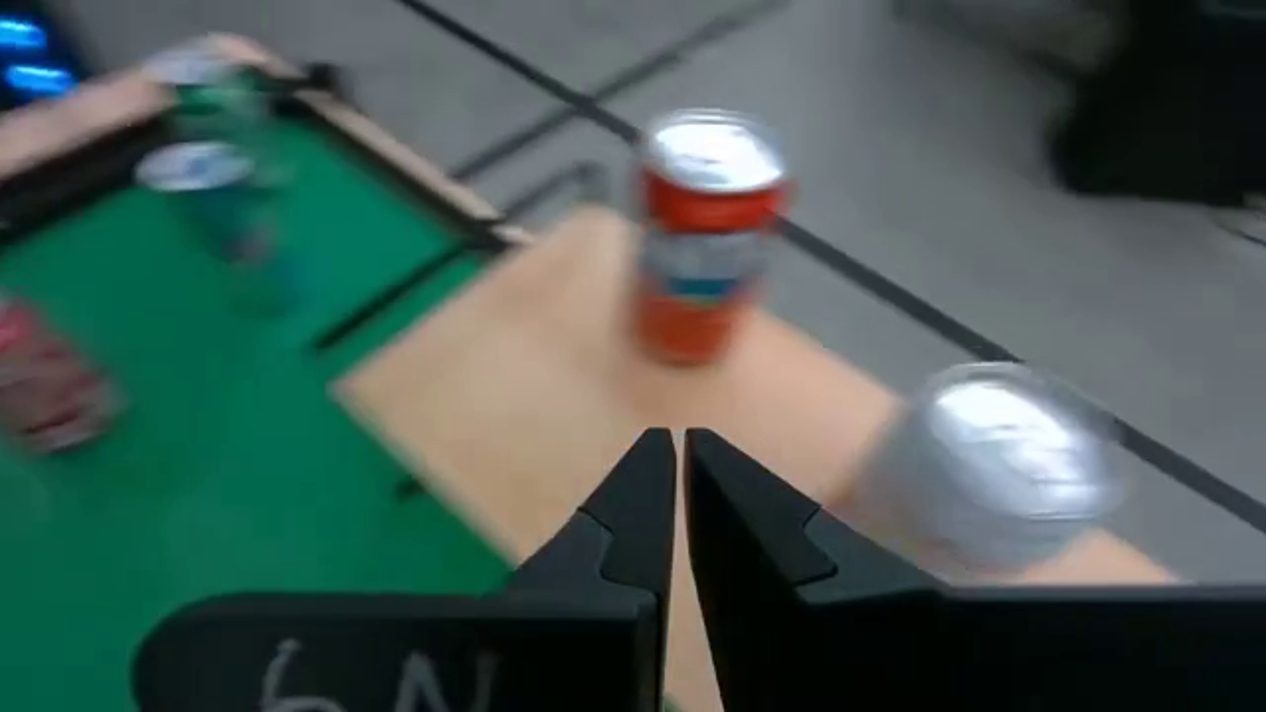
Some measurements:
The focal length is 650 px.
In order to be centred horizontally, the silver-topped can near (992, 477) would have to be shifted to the left.
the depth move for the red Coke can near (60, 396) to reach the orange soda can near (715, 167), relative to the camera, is closer
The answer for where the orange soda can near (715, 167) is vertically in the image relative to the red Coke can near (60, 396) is up.
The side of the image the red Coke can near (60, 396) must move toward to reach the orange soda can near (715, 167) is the right.
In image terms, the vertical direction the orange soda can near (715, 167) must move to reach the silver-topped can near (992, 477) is down.
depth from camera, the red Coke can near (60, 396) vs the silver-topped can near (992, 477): farther
